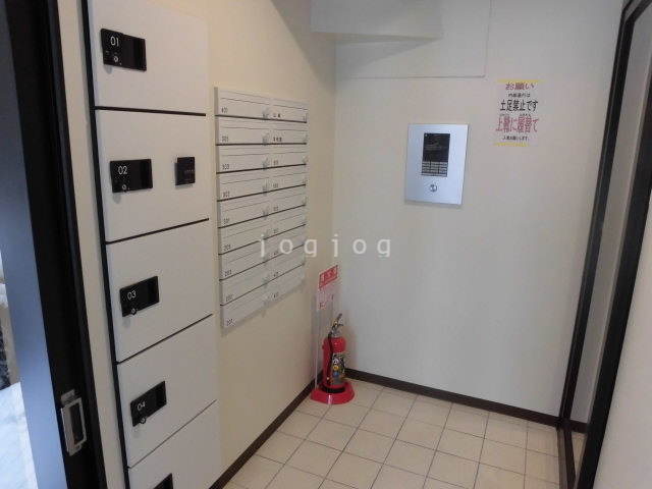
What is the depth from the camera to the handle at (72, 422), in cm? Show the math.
Opposite edges: (69, 391), (77, 452)
Physical size parallel to the image plane ≈ 17.1 cm
Size in the image = sqrt((77 - 69)^2 + (452 - 391)^2) = 62 px
Focal length ≈ 450 px
Depth = focal length * physical size / size in the image = 450 * 17.1 / 62 = 124.1 cm
